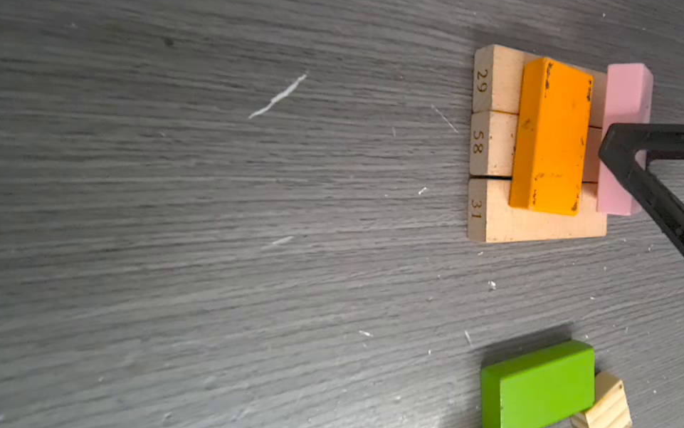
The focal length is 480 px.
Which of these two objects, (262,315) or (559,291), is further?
(559,291)

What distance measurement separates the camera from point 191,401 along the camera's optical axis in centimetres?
17.1

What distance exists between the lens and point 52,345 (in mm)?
160

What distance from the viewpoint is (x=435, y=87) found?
19.3 cm

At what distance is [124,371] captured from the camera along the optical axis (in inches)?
6.52

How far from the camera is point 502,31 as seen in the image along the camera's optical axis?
20.2 centimetres

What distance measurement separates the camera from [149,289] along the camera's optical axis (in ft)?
0.546

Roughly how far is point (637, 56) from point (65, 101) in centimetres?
24.9

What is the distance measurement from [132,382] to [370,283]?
0.077m

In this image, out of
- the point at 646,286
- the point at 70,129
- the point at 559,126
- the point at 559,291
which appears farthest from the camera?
the point at 646,286

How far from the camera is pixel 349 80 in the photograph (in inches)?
7.16

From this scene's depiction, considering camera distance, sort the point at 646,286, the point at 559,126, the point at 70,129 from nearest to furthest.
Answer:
the point at 70,129
the point at 559,126
the point at 646,286

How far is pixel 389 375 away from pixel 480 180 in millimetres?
83

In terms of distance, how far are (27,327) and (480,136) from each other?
0.503 ft

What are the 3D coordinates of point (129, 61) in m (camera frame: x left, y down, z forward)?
(0.056, -0.040, 0.162)

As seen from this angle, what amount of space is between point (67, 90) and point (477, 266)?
0.147 metres

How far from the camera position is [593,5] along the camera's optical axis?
21.9 centimetres

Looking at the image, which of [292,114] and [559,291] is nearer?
[292,114]

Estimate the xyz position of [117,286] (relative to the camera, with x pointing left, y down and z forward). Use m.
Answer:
(0.061, 0.020, 0.164)

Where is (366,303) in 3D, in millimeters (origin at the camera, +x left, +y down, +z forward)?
(-11, 32, 188)

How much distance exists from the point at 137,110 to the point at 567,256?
0.184m

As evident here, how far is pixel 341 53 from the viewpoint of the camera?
0.181m

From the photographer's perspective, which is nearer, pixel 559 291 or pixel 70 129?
pixel 70 129
